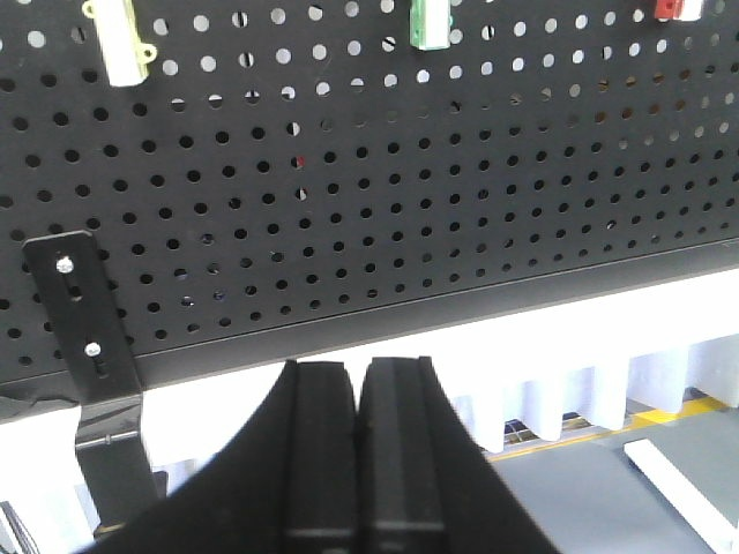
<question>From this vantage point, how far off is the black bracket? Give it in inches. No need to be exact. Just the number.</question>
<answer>11</answer>
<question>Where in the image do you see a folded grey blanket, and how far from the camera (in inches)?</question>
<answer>not visible</answer>
